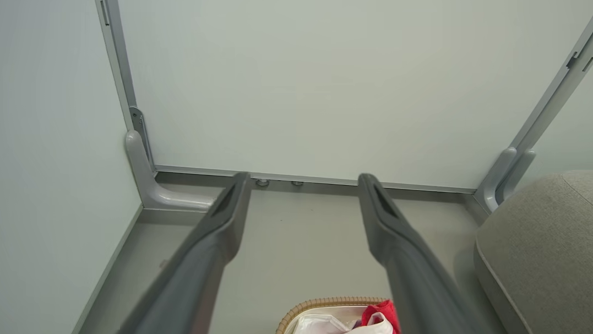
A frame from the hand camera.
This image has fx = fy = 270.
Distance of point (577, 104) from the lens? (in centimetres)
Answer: 65.5 centimetres
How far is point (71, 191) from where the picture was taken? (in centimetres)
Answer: 35.5 centimetres
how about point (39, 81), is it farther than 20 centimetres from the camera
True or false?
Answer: True
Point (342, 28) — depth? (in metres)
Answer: 0.519 metres
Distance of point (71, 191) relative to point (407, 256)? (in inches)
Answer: 17.3 inches
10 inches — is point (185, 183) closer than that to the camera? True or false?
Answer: False
